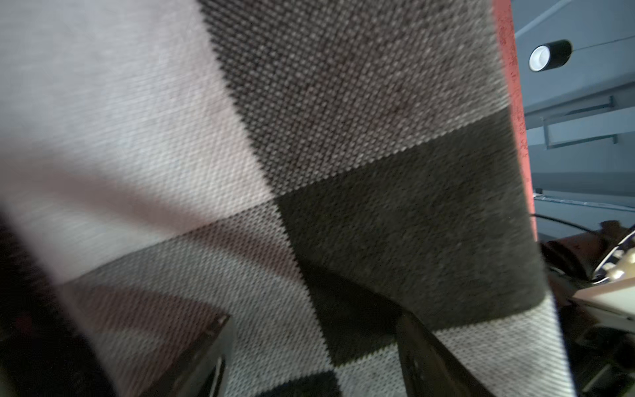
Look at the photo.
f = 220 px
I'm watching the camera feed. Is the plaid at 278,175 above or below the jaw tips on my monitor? Above
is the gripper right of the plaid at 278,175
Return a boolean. True
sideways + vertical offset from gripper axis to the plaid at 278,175 Left 1.3 centimetres, up 5.7 centimetres
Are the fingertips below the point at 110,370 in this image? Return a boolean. False
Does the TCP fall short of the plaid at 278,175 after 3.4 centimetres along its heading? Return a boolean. False
